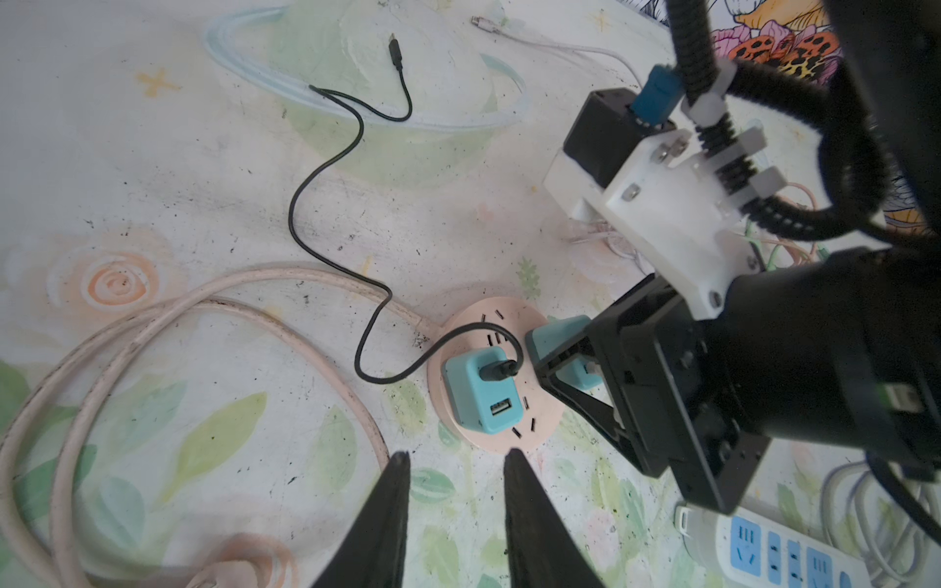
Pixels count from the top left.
Would the gripper still be short of the teal plug at (485,401) after advancing 8 cm in the direction it points? Answer yes or no.
Answer: no
Left or right of the gripper: the teal plug at (485,401)?
Answer: right
For the next grasp on the round pink power strip, shift left or shift right?
Answer: right
Does the TCP fall short of the round pink power strip after 20 cm along its heading? Answer yes or no.
Answer: no
